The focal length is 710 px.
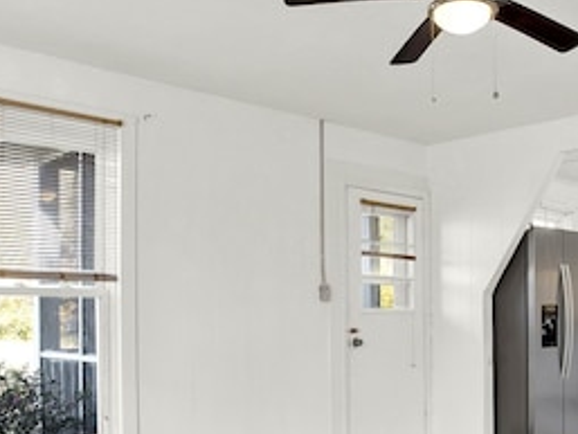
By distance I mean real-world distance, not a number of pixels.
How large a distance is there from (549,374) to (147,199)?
330 cm

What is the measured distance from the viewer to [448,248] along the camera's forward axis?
5673 millimetres

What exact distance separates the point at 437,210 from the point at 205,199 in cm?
209

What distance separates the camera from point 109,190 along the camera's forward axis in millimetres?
4304

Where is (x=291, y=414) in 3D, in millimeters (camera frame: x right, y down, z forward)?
(19, 1367, 4820)

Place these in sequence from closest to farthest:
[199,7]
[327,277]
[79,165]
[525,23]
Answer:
[525,23] → [199,7] → [79,165] → [327,277]

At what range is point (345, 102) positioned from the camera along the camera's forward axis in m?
4.78

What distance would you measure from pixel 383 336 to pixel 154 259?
196cm

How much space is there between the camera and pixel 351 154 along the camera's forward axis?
17.7ft

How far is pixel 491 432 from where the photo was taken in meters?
5.30

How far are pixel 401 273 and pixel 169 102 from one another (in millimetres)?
2228

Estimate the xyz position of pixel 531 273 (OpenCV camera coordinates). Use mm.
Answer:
(1886, 429, 5335)

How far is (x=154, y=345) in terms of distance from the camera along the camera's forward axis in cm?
427

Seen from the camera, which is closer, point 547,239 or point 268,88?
point 268,88

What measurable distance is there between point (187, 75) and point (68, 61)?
63 centimetres

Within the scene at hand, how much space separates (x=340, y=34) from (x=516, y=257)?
2.66 m

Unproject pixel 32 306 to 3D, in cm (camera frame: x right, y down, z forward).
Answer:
(-136, 50, 402)

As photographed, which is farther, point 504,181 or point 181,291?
point 504,181

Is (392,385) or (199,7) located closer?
(199,7)

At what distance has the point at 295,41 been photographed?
3.76m

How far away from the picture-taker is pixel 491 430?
17.4 ft

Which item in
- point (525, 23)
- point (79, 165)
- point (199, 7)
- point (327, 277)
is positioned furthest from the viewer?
point (327, 277)

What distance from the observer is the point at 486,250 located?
17.7 feet
